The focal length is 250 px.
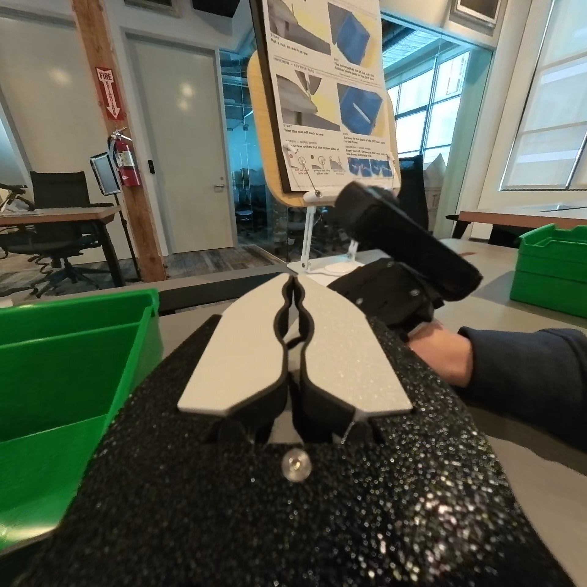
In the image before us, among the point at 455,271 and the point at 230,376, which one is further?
the point at 455,271

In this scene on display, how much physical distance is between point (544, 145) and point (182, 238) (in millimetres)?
4913

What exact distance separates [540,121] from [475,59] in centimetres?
115.7

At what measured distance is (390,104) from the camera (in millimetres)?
531

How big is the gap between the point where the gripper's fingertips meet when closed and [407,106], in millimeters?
5774

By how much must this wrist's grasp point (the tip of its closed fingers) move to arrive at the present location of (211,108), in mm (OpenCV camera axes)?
(-1057, -2379, 3037)

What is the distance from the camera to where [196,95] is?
3.068m

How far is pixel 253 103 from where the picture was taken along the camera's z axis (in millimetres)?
373

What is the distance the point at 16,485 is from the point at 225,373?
8.21 inches

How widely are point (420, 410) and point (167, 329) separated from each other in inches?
13.70

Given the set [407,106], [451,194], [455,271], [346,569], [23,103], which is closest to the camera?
[346,569]

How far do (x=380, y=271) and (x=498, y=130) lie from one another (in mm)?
4836

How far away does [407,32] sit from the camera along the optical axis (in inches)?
125.41

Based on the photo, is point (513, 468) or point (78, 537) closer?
point (78, 537)

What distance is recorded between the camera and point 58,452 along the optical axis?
180 millimetres

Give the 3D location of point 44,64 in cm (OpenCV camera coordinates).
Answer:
(-249.4, -229.2, 247.0)

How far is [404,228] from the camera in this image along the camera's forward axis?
5.59 inches

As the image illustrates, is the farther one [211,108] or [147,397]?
[211,108]

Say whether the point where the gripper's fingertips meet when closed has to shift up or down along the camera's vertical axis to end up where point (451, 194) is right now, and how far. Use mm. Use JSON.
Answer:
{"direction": "up", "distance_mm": 1536}

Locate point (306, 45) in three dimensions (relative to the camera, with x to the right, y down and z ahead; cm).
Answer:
(2.2, -41.4, 41.1)

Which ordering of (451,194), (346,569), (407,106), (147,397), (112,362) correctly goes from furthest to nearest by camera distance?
1. (407,106)
2. (451,194)
3. (112,362)
4. (147,397)
5. (346,569)

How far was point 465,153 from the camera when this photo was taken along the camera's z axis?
358.6cm

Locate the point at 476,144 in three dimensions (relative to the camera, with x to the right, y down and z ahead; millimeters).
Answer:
(2547, -2083, 3434)

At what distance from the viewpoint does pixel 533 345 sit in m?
0.187

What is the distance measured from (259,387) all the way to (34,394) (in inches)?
8.78

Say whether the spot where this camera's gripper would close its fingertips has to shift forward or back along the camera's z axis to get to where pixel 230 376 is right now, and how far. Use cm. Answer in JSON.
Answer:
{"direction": "back", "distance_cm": 7.2}

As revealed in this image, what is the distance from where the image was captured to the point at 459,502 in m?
0.045
